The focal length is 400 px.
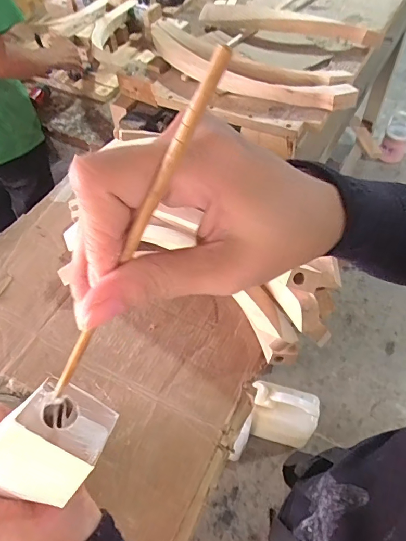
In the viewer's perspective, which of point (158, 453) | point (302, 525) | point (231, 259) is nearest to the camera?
point (231, 259)

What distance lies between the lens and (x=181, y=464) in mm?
590

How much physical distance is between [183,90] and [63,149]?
441mm

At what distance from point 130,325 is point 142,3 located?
3.635ft

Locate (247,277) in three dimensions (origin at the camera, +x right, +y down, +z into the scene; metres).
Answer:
(0.019, 0.003, 0.169)

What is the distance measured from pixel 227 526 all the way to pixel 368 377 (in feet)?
2.228

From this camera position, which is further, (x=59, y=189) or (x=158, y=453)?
(x=59, y=189)

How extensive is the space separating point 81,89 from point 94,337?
84.1 cm

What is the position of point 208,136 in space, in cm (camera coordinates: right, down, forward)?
(0.2, -4.7, 13.9)

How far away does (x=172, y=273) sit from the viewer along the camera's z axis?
157mm

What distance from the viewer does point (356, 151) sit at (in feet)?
6.787

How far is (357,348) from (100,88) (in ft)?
3.992

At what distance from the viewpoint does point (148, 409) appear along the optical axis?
0.635 meters

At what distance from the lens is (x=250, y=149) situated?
155mm

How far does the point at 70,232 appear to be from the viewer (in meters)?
0.817

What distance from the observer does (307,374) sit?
4.691 feet

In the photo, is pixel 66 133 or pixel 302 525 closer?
pixel 302 525

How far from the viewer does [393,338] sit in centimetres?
140.6

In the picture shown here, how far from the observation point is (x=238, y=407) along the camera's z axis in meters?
0.639

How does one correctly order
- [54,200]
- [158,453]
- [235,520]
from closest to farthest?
[158,453] < [54,200] < [235,520]

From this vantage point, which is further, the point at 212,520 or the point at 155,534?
the point at 212,520

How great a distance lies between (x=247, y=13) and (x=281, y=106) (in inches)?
12.78

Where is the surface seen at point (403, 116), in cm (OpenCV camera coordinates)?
(93.8, -72.1, 187.0)
